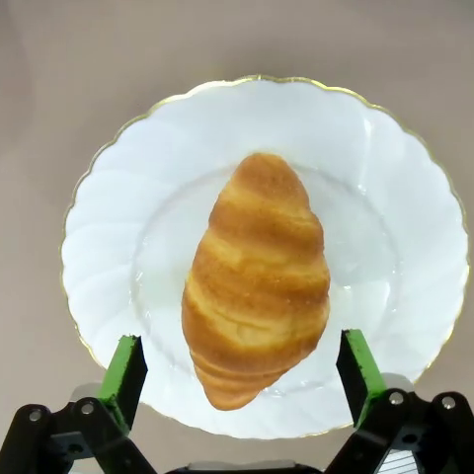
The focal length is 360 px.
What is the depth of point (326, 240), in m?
0.17
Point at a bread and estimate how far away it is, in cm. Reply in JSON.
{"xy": [256, 277], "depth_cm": 13.8}
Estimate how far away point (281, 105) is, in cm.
13.8
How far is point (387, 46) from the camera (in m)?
0.13
